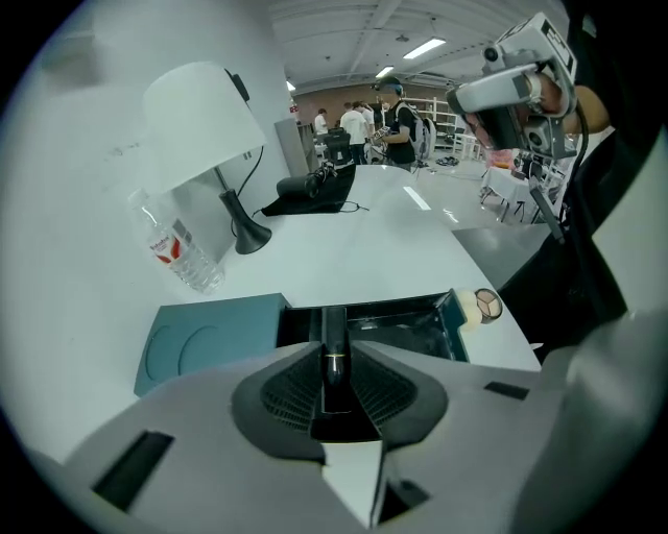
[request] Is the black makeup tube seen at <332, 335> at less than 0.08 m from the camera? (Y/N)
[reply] N
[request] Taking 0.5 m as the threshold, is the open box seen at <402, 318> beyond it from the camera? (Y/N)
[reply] N
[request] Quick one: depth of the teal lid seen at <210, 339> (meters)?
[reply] 0.140 m
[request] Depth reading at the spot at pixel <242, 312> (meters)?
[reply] 0.158 m
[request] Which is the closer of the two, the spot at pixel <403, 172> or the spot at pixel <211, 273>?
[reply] the spot at pixel <211, 273>
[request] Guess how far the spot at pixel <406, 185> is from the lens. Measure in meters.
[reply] 0.446 m
